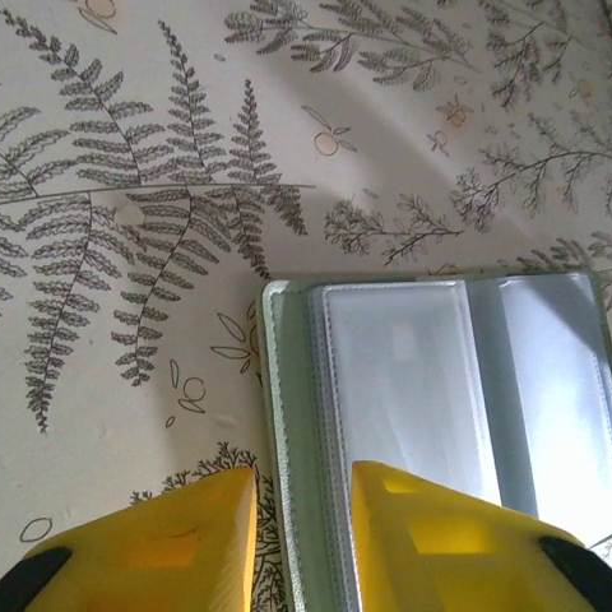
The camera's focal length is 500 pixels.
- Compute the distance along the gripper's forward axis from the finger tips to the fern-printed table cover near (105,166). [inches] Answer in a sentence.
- Looking down the gripper's axis, the fingertips are behind the fern-printed table cover near (105,166) by 2.3 inches.
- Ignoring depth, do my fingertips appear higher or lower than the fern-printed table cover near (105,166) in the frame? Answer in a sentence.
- The fingertips are lower in the frame.
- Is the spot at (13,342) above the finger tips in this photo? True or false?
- True.
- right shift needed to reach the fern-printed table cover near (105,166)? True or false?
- False.
